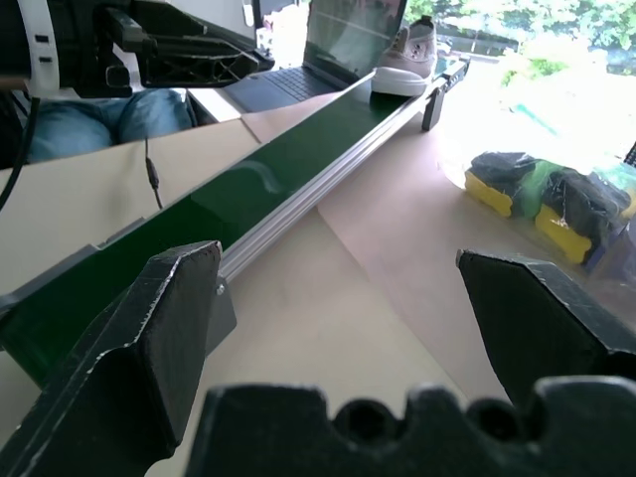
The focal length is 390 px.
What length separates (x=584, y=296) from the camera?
6.7 cm

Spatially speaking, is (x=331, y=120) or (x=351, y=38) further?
(x=351, y=38)

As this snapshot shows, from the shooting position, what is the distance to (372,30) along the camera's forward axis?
0.605 meters

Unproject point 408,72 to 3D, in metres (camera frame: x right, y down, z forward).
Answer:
(0.097, -0.179, 0.408)

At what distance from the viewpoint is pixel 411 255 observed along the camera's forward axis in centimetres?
36.4

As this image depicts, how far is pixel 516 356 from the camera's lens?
77mm

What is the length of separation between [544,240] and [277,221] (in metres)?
0.249

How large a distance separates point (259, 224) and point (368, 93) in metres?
0.231

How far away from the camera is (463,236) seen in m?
0.382

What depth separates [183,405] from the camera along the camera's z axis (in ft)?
0.231

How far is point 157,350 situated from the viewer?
6.1 centimetres

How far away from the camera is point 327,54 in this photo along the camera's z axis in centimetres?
71.8

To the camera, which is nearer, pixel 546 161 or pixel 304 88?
pixel 546 161

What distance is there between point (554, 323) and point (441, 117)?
512 millimetres

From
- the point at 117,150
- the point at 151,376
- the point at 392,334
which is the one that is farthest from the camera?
the point at 117,150

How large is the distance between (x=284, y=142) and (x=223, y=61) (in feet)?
0.360

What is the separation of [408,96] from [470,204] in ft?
0.442

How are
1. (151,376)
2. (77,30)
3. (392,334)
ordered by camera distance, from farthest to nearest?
(392,334) > (77,30) > (151,376)

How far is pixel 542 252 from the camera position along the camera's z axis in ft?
1.193

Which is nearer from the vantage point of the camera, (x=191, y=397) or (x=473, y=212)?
(x=191, y=397)

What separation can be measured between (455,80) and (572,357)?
1.529 ft

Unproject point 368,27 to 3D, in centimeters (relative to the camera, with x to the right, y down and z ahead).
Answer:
(8.1, -33.9, 61.1)

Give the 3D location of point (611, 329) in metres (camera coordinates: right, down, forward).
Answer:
(0.046, 0.013, 0.060)
